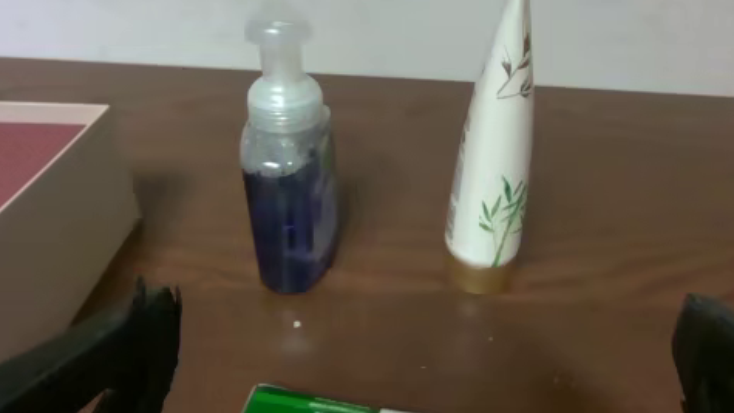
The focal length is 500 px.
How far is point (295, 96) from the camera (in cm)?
27.5
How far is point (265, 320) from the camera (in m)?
0.298
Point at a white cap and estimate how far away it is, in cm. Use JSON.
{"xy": [283, 95], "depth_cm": 27.1}
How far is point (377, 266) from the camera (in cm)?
34.1
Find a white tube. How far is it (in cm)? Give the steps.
Position in the image: (489, 191)
Endpoints: (468, 114), (532, 123)
Size in the image = sqrt((532 - 468)**2 + (123 - 114)**2) = 65 px
Real size ~ 3.4 cm
Distance = focal length * real size / size in the image = 500 * 3.4 / 65 = 26.2 cm
